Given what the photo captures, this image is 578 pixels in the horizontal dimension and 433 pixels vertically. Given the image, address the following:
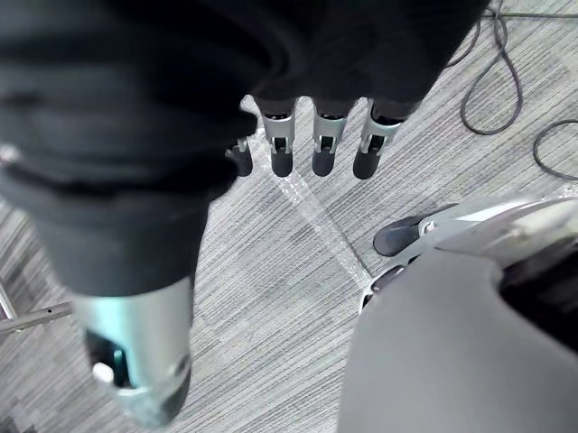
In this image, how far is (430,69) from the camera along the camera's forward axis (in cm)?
7.9

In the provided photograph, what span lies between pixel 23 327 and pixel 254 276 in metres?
0.536

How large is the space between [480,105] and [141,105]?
2.175ft

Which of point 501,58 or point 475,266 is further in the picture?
point 501,58

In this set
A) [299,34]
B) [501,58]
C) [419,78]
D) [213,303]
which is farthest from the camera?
[213,303]

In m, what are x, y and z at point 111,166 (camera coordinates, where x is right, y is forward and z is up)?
(-0.030, 0.048, 0.011)

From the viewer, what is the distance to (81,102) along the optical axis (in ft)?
0.141

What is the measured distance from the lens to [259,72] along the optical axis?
2.33 inches

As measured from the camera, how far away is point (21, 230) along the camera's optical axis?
968mm

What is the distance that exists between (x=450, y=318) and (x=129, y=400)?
0.127 m

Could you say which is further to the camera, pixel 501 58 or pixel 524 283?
pixel 501 58

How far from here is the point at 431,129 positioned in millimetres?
554

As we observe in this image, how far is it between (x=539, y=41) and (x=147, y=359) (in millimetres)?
757

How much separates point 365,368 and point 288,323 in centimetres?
55.3

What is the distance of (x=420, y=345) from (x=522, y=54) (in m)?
0.654

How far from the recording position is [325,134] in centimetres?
15.4

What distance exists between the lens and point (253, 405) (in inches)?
27.95

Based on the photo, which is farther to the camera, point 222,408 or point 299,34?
point 222,408

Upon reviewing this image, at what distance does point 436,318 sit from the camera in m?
0.130

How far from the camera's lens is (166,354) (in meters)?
0.071

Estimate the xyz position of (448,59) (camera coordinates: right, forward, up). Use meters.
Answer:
(0.048, 0.078, 0.048)

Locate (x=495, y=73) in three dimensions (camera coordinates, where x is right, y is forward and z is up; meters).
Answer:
(0.404, 0.514, 0.290)

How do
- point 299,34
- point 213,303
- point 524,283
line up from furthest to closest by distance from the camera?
point 213,303, point 524,283, point 299,34
